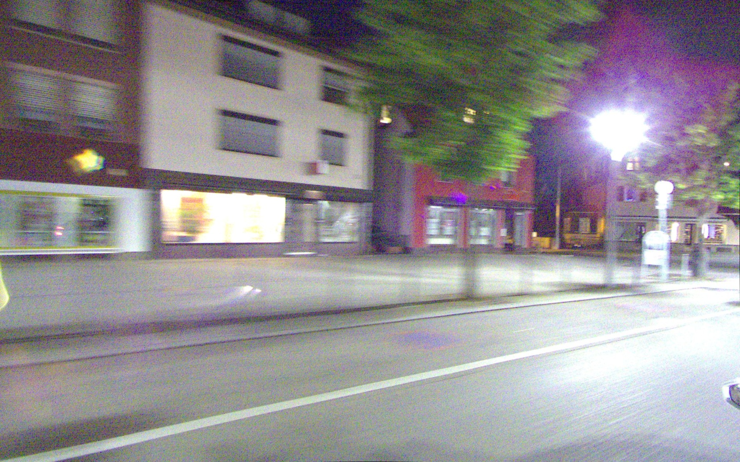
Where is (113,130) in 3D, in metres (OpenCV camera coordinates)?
(-8.61, -3.31, 12.61)

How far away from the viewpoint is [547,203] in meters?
48.3

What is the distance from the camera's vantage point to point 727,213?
117 feet

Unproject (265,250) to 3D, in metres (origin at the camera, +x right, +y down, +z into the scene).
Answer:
(-4.57, 0.70, 16.13)

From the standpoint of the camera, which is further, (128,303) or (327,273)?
(327,273)

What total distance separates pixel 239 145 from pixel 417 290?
33.1 ft

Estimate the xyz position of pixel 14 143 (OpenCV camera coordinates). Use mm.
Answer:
(-10526, -2564, 11157)

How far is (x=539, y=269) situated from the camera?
49.3ft

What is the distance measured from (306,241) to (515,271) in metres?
9.02

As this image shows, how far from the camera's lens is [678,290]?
10461mm

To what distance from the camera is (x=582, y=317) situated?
6773 millimetres

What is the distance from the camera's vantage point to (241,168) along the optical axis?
15.3m

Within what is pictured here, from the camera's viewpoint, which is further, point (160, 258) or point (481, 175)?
point (160, 258)

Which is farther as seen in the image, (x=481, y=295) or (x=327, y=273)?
(x=327, y=273)

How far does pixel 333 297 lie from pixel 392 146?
384 cm

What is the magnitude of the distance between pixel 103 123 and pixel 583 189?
156ft

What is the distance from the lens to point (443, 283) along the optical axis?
1025cm

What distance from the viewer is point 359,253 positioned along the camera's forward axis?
18428mm

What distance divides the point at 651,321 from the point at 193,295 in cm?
871

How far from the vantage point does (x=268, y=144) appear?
52.3ft

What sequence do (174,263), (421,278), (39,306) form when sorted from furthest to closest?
(174,263) → (421,278) → (39,306)

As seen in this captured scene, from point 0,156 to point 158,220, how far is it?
14.4ft

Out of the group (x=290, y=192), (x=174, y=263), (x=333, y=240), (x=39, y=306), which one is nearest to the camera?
(x=39, y=306)
